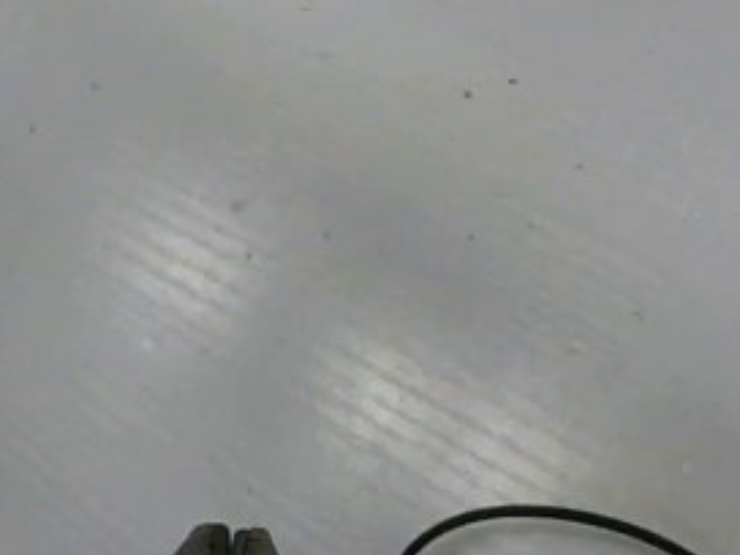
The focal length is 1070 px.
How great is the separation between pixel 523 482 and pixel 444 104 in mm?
90

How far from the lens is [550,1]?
0.852 ft

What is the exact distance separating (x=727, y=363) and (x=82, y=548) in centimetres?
15.0

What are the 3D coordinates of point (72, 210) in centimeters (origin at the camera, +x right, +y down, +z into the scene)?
(-7.7, -1.7, 27.3)

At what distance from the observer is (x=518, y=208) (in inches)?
9.69

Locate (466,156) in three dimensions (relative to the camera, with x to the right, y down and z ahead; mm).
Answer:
(21, -27, 253)

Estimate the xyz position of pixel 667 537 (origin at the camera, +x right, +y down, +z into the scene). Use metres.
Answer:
(0.060, 0.053, 0.218)

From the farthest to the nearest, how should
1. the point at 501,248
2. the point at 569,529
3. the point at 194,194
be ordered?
1. the point at 194,194
2. the point at 501,248
3. the point at 569,529

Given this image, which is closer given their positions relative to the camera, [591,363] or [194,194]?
[591,363]

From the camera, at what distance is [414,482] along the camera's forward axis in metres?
0.232

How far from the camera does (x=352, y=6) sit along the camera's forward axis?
0.271m

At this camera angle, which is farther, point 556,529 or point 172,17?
point 172,17

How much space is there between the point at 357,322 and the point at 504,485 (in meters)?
0.050

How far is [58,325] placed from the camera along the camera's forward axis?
264 millimetres

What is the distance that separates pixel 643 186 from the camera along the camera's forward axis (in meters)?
0.241

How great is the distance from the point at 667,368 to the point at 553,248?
1.41 inches

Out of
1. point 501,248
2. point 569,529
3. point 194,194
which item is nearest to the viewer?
point 569,529

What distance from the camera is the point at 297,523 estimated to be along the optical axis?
23.5 centimetres

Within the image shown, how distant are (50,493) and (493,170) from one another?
130 mm

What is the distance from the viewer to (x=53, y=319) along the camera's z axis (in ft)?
0.869

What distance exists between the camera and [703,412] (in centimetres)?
22.4

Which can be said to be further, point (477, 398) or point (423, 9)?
point (423, 9)

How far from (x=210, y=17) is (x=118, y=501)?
12.5 centimetres
